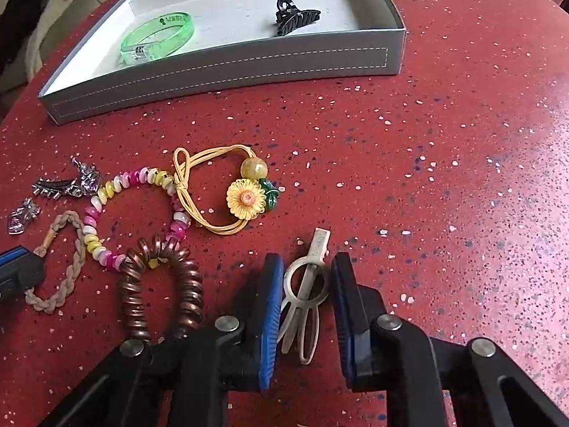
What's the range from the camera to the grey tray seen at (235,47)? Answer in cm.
It's roughly 17.4 centimetres from the lens.
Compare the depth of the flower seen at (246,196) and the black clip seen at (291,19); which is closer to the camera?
The flower, I think.
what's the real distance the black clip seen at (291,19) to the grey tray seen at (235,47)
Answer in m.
approx 0.074 metres
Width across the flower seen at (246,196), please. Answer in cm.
Something like 1.8 centimetres.
